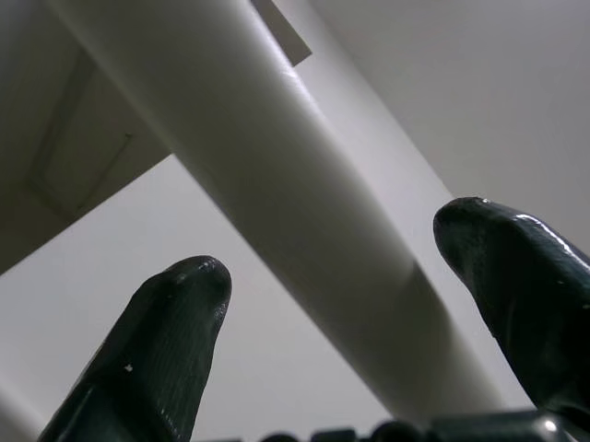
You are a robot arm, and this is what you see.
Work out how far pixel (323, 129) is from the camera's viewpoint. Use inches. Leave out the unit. 3.4
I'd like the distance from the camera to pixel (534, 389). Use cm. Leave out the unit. 6.5
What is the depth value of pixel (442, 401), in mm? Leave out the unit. 92
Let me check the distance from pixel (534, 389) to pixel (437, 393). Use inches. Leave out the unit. 1.2
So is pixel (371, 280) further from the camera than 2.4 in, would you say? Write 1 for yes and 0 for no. 1
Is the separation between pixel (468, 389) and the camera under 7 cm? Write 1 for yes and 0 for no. 0
